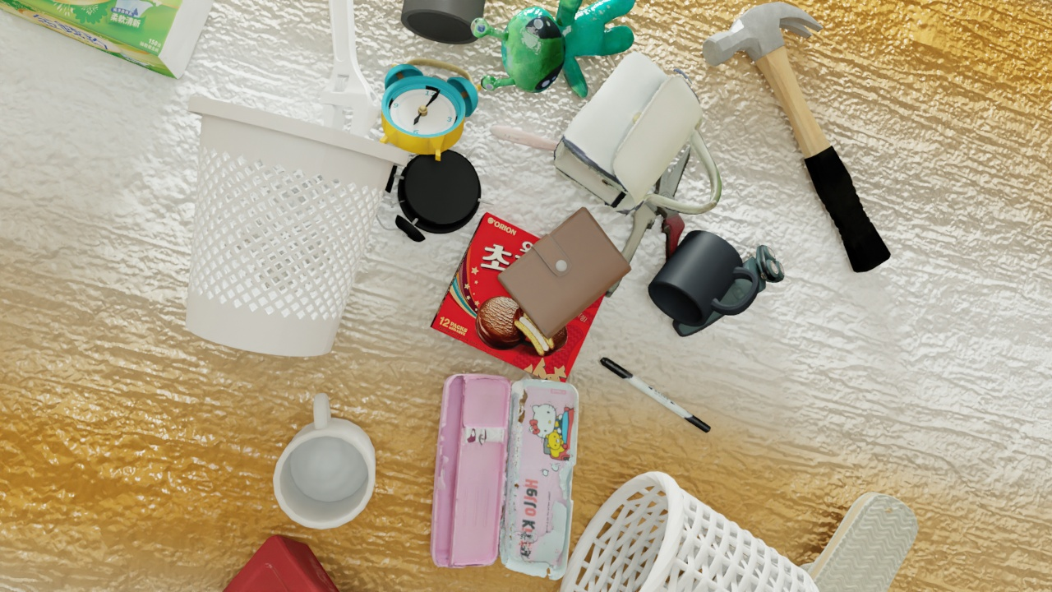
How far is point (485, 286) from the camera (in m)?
0.79
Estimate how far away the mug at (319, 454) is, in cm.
74.0
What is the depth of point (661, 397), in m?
0.84
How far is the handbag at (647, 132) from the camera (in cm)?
79.8
